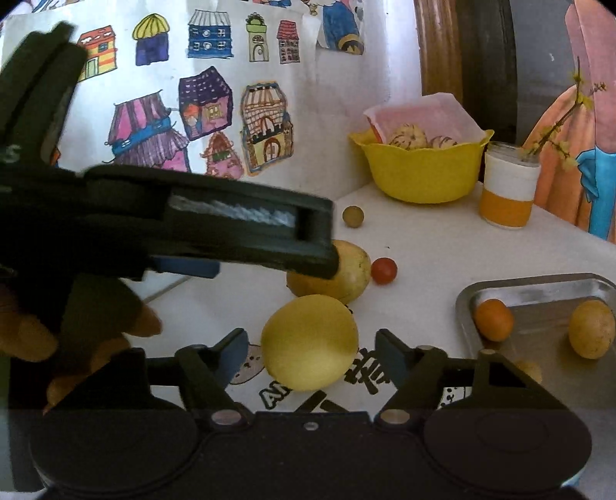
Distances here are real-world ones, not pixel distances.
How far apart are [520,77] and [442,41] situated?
10.42 inches

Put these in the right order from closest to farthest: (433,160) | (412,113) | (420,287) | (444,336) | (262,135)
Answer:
(444,336) → (420,287) → (262,135) → (433,160) → (412,113)

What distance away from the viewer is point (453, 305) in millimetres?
221

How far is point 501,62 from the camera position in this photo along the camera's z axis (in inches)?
16.85

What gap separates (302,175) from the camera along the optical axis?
0.365 meters

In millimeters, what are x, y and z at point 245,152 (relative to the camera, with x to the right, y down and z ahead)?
(-69, -118, 279)

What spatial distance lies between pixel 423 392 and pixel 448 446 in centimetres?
2.3

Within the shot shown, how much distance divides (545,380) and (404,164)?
0.958 ft

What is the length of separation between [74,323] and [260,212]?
3.34 inches

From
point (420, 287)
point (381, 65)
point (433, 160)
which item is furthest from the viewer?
point (381, 65)

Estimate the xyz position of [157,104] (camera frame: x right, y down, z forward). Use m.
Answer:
(-0.131, -0.137, 0.190)

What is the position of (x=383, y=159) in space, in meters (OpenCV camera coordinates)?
(0.095, -0.140, 0.355)

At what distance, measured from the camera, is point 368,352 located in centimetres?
19.2

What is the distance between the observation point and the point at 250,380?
0.179 metres

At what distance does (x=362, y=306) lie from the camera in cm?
23.3

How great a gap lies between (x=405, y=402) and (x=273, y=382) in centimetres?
13.3

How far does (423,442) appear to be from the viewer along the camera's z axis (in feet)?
0.150

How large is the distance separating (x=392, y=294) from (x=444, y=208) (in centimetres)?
21.6

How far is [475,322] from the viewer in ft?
0.607

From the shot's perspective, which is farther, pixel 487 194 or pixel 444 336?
pixel 487 194

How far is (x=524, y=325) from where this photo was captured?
0.606ft

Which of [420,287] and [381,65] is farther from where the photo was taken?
[381,65]

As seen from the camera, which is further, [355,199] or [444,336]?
[355,199]
